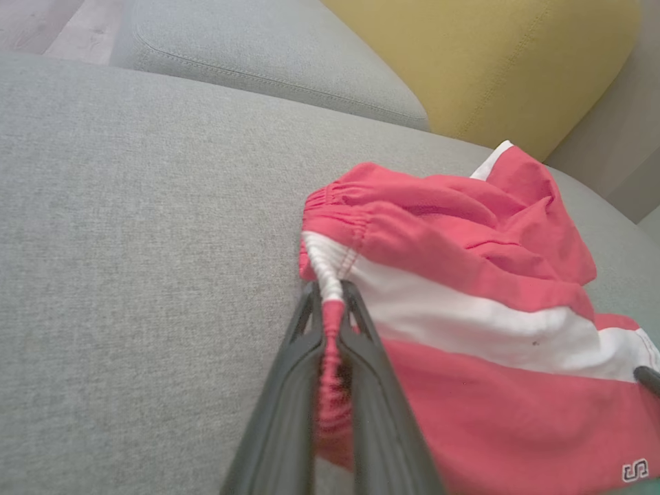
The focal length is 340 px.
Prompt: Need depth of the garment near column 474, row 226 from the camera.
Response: 21.2 cm.

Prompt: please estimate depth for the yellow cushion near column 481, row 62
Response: 64.7 cm.

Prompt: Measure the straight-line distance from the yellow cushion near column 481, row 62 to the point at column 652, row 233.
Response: 64.4 cm.

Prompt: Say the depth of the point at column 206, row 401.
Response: 12.7 cm.

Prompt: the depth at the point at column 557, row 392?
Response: 16.4 cm.

